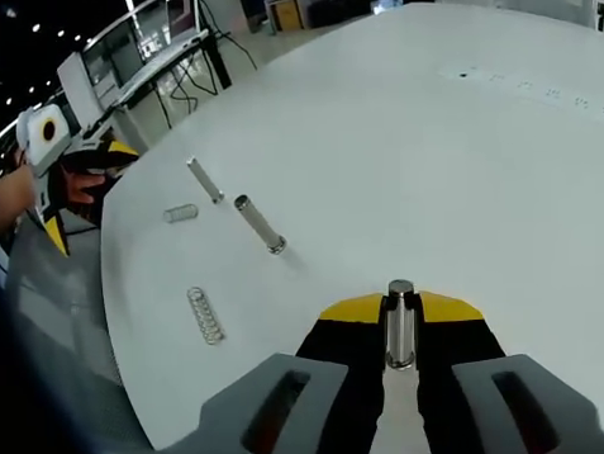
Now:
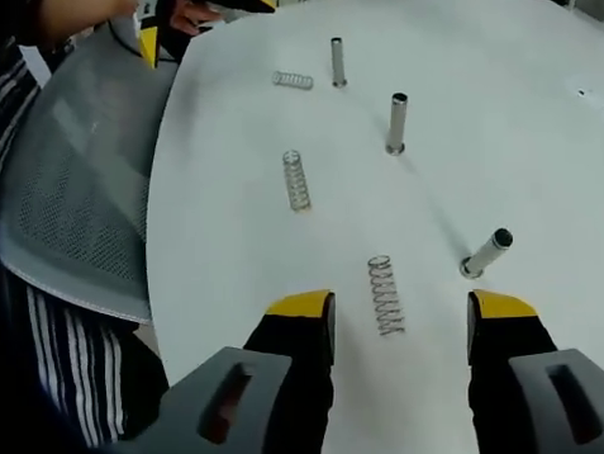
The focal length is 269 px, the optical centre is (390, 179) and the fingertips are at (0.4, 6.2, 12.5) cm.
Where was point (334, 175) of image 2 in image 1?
[233, 297]
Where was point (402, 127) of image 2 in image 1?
[266, 225]
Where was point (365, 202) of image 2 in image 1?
[265, 312]
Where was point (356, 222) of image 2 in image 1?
[264, 335]
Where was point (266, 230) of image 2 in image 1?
[199, 369]
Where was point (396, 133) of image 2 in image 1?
[266, 233]
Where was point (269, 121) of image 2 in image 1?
[172, 264]
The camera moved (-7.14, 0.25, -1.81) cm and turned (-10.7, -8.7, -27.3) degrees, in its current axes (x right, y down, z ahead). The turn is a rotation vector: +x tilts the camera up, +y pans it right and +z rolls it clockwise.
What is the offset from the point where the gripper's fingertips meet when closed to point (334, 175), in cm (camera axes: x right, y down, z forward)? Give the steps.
Match in image 1: (233, 297)
Lens distortion: too large to triangulate
Depth by eye ≈ 21.5 cm
Right of the camera = (x - centre x) * depth / focal length = (334 - 390) * 21.5 / 269 = -4.5 cm
Down from the camera = (y - centre y) * depth / focal length = (175 - 179) * 21.5 / 269 = -0.3 cm
Offset = (right, down, depth) - fingertips = (-4.5, -0.3, 21.5) - (0.4, 6.2, 12.5) = (-4.9, -6.5, 9.0) cm
Between the fingers? no
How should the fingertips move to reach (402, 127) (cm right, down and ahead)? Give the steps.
Match in image 1: (266, 225)
Lens distortion: too large to triangulate
Depth by eye ≈ 21.1 cm
Right of the camera = (x - centre x) * depth / focal length = (402 - 390) * 21.1 / 269 = 0.9 cm
Down from the camera = (y - centre y) * depth / focal length = (127 - 179) * 21.1 / 269 = -4.1 cm
Offset = (right, down, depth) - fingertips = (0.9, -4.1, 21.1) - (0.4, 6.2, 12.5) = (0.5, -10.3, 8.6) cm
Between the fingers? no
